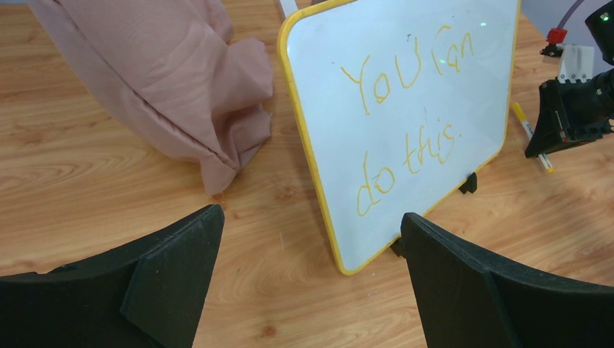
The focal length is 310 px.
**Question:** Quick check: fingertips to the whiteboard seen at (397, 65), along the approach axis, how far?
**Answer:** Around 19.0 centimetres

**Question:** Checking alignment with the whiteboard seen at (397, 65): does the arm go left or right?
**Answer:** Right

